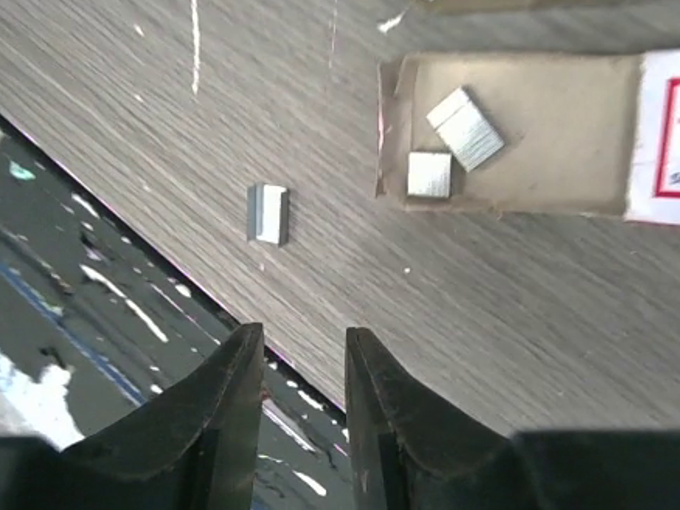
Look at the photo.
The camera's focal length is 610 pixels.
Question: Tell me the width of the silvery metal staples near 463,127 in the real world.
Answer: Width-wise, the silvery metal staples near 463,127 comes in at 0.5 in.

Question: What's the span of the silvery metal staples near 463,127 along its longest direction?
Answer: In real life, the silvery metal staples near 463,127 is about 0.8 in long.

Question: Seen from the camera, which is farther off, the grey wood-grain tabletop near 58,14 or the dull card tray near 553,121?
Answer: Of the two, the grey wood-grain tabletop near 58,14 and the dull card tray near 553,121, the farther is the grey wood-grain tabletop.

